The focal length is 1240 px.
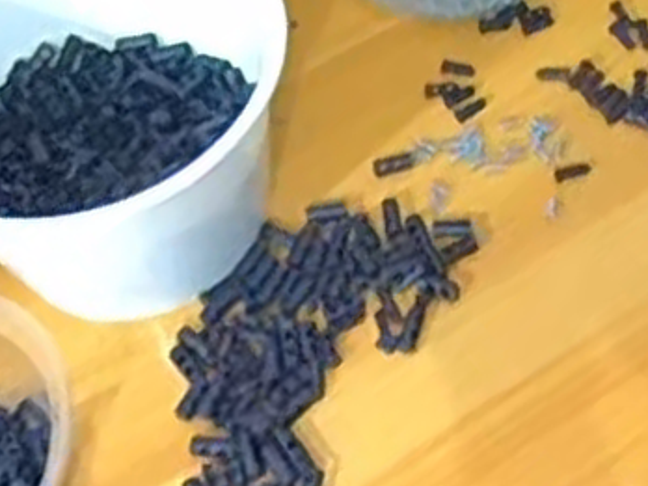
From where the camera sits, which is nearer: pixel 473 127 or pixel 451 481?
pixel 451 481

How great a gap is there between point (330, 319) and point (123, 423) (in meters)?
0.10

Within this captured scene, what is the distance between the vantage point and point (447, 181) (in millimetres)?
567

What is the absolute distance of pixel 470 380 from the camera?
51.9cm

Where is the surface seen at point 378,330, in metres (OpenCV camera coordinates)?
(0.024, 0.037, 0.535)

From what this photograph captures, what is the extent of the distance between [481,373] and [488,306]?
31 mm

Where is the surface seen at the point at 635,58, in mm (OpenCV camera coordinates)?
(150, -89, 586)

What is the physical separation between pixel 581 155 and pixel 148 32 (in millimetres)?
209

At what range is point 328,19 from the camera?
63.5 cm

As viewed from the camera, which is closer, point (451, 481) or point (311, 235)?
point (451, 481)

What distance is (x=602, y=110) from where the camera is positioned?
576mm

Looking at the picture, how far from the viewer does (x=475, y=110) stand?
585mm

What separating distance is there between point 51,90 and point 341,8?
15.5 centimetres

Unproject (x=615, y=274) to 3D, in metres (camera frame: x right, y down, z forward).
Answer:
(0.127, 0.014, 0.535)

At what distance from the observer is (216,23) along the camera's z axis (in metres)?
0.56

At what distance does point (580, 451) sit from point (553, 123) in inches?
6.28

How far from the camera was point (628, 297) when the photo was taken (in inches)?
20.86

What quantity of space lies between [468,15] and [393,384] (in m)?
0.20

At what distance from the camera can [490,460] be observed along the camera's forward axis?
0.50m

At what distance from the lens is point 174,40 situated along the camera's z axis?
22.74 inches
